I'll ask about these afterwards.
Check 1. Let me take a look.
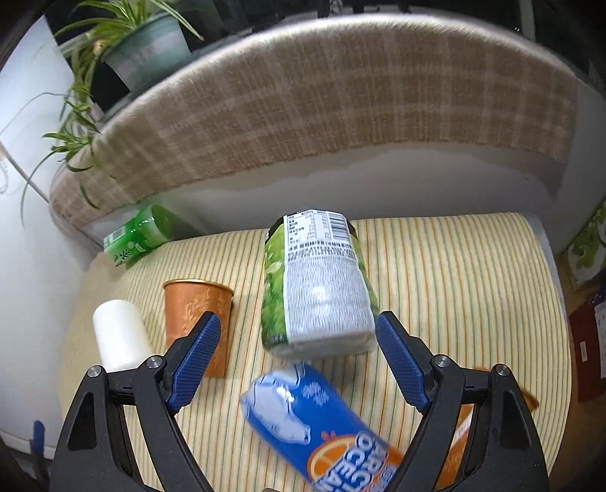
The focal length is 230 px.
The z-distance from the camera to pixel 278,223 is 17.6 cm.
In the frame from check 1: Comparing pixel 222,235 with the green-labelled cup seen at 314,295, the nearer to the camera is the green-labelled cup seen at 314,295.
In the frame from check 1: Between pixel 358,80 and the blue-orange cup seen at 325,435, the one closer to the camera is the blue-orange cup seen at 325,435.
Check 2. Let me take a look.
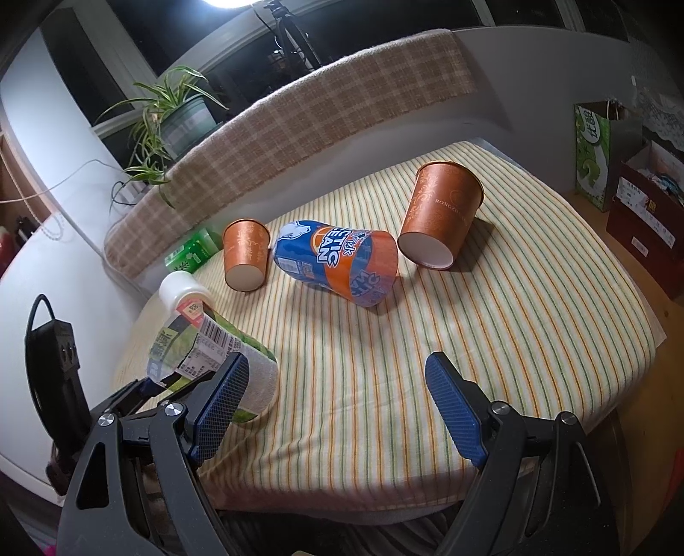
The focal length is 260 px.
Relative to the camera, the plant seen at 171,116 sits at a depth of 40.4 cm.
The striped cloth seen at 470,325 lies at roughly 17.8 cm from the camera.
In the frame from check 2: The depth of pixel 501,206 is 23.2 cm.
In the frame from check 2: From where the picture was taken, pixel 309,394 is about 20.5 cm away.
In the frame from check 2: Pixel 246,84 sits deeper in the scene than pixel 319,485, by 71.4 cm.
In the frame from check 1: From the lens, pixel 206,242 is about 29.2 cm away.
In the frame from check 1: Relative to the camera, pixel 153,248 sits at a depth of 31.8 cm.
